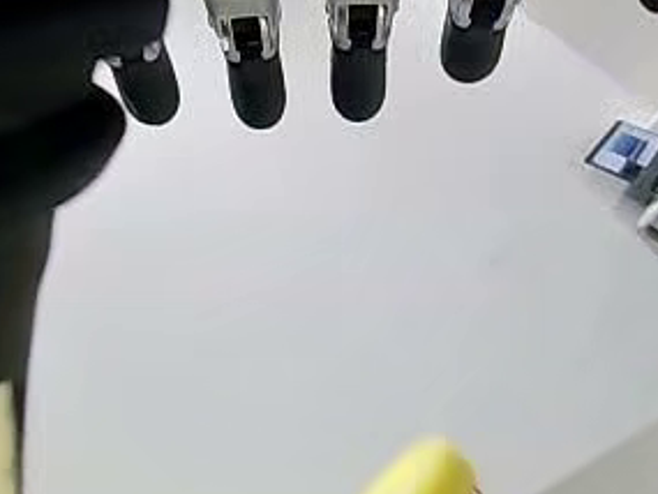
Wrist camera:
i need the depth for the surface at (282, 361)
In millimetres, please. Maybe 1329 millimetres.
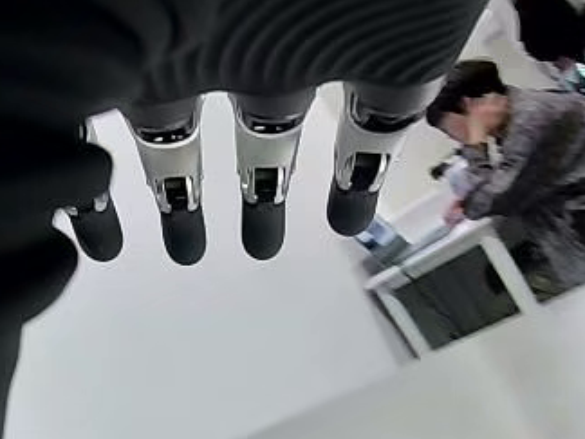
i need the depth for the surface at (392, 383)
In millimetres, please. Maybe 554 millimetres.
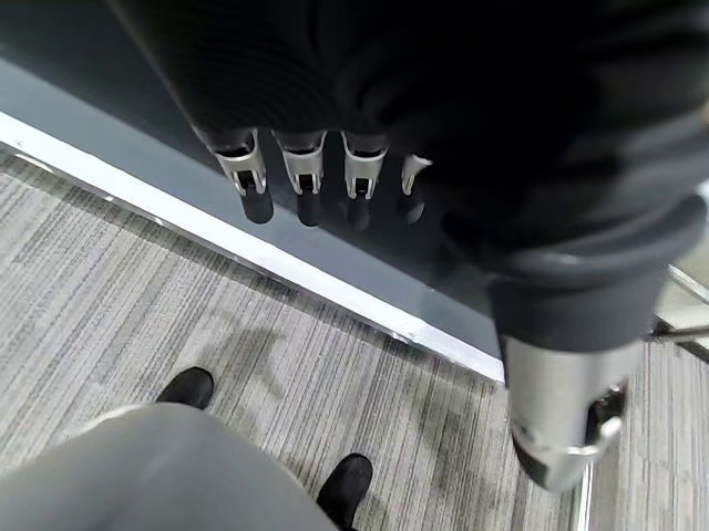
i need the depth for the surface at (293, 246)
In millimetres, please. Maybe 532 millimetres.
